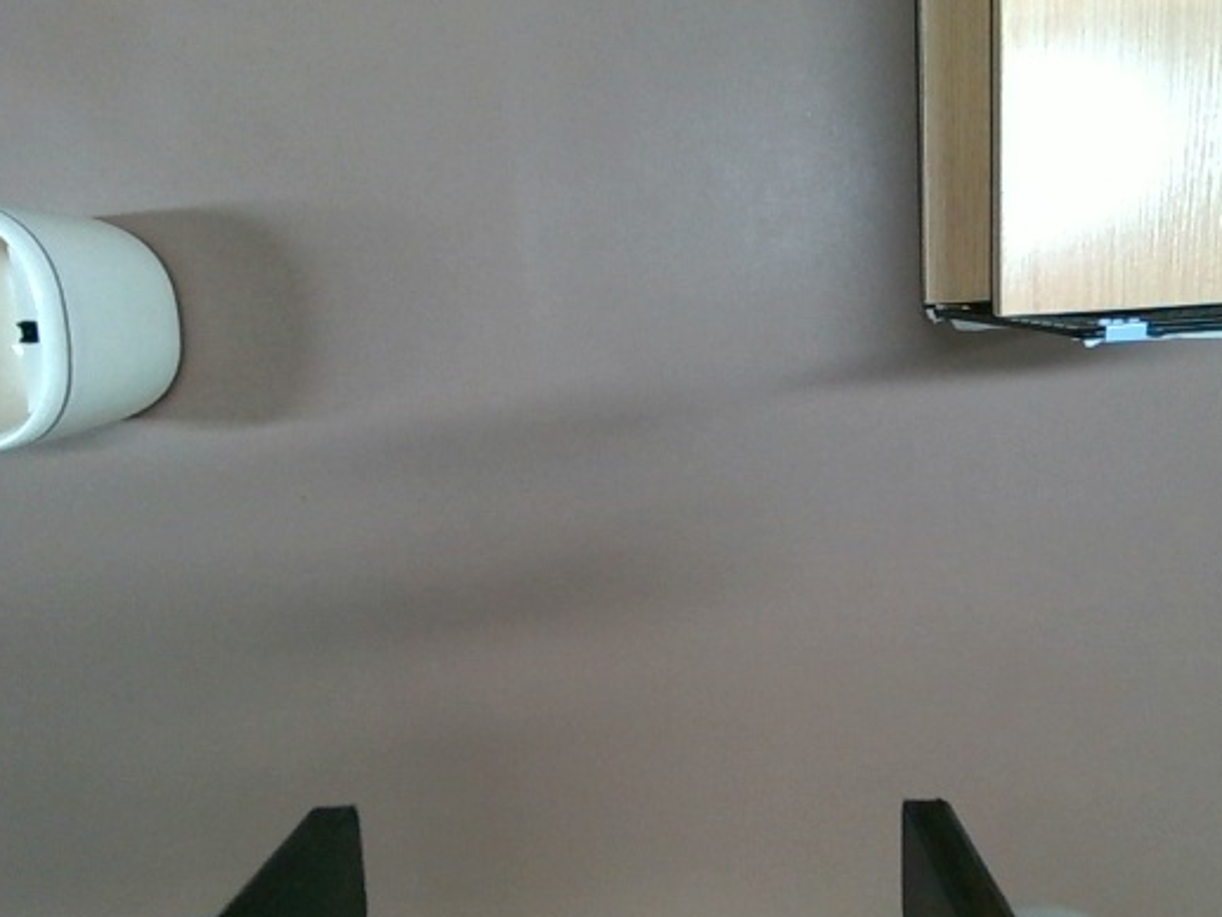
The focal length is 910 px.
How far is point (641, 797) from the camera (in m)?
0.653
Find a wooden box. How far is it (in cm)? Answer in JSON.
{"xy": [1161, 116], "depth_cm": 41.6}
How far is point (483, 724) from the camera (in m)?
0.644
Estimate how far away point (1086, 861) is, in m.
0.661
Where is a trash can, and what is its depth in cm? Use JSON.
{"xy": [74, 329], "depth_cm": 47.2}
